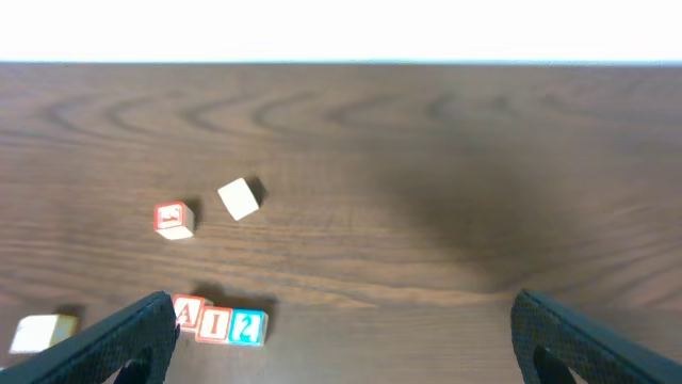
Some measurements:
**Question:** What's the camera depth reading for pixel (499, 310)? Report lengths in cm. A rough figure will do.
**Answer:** 36cm

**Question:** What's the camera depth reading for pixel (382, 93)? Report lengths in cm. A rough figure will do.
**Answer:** 49cm

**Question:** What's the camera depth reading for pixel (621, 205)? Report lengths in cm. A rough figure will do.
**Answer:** 41cm

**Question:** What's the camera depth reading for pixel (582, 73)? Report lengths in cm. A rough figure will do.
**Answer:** 50cm

